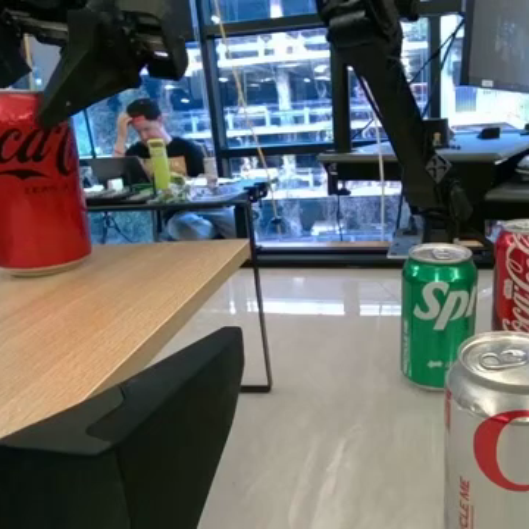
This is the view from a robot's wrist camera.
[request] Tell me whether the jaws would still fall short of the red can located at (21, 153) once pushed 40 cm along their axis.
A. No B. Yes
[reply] A. No
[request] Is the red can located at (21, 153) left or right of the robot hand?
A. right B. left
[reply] B. left
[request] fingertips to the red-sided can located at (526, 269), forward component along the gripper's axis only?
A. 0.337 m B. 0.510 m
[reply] A. 0.337 m
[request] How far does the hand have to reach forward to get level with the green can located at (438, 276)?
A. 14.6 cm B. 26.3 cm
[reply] B. 26.3 cm
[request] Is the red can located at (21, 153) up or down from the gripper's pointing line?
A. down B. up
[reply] B. up
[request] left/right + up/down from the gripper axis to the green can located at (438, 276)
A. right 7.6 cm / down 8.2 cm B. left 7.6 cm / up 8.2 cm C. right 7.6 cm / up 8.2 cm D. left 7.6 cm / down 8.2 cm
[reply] A. right 7.6 cm / down 8.2 cm
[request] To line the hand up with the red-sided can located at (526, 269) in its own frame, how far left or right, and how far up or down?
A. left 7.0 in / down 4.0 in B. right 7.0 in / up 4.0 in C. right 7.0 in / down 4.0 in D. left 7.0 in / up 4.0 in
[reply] C. right 7.0 in / down 4.0 in
